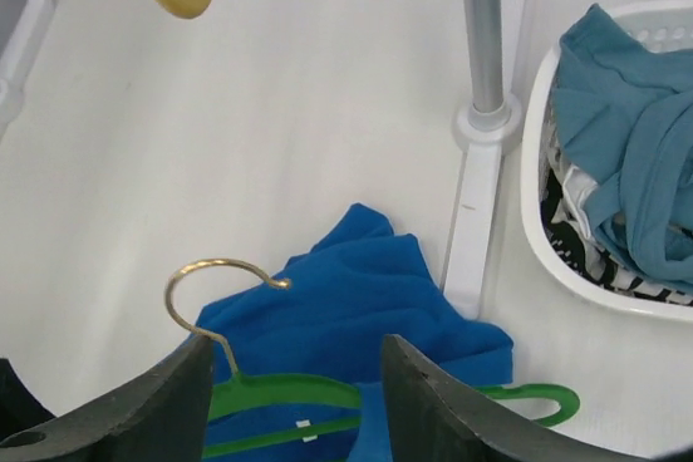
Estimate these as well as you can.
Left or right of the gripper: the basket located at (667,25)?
right

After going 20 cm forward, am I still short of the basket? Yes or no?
yes

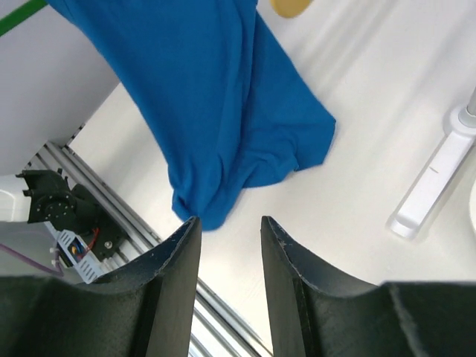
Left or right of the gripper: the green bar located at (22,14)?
left

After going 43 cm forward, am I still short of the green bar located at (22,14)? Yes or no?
no

